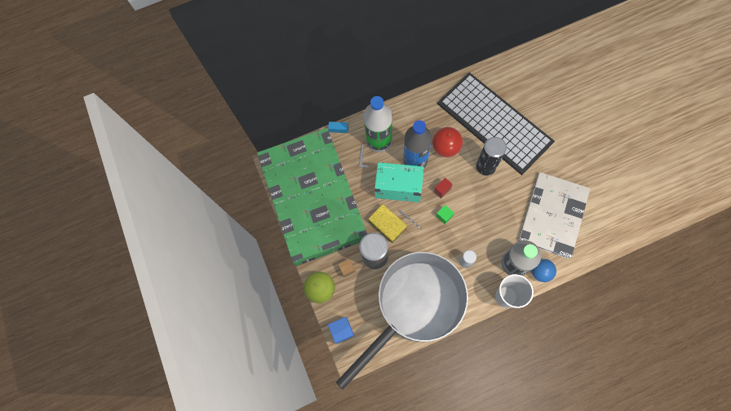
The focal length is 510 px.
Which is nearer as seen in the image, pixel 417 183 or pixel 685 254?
pixel 417 183

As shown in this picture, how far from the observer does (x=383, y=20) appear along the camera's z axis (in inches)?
54.77

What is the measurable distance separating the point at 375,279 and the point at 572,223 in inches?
20.14

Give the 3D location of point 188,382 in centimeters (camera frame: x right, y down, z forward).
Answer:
(-28.0, 28.0, 80.6)

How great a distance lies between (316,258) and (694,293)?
1511mm

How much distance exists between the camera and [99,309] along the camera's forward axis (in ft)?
6.587

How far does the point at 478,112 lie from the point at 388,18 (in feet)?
1.171

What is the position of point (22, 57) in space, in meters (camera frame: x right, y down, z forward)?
(-1.602, -0.692, 2.376)

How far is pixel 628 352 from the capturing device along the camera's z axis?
1.864 m

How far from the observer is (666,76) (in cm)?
139.7

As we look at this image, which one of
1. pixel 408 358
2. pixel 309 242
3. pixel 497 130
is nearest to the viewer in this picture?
pixel 309 242

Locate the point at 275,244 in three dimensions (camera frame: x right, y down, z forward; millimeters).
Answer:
(-363, 156, 2051)

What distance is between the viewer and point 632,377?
183.8 cm

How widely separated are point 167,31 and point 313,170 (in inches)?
59.71

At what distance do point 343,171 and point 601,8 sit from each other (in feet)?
4.118

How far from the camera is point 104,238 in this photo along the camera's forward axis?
6.870ft

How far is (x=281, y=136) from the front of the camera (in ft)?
5.704

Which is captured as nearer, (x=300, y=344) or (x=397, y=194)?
(x=397, y=194)

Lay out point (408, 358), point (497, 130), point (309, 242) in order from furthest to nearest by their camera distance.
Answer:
point (408, 358), point (497, 130), point (309, 242)

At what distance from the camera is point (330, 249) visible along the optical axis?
126.1 centimetres

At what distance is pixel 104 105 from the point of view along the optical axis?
3.176ft

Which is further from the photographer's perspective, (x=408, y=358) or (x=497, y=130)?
(x=408, y=358)

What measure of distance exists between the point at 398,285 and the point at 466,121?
476 mm
